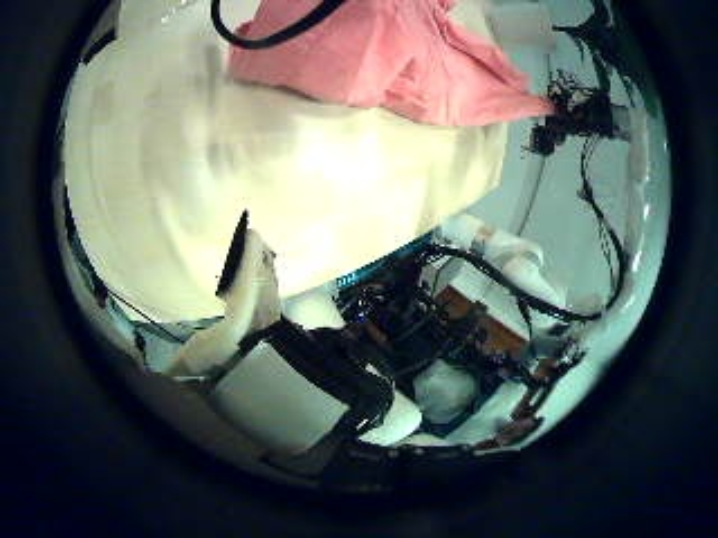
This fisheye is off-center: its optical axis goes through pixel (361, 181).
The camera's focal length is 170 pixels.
Find the distance between the spot at pixel (252, 155) and the camera.
154 millimetres

i need the depth for the spot at pixel (389, 267)
425 millimetres

Say the depth of the spot at pixel (295, 108).
163 millimetres

Give an estimate of the distance between the spot at pixel (265, 180) and the spot at pixel (400, 173).
197 millimetres

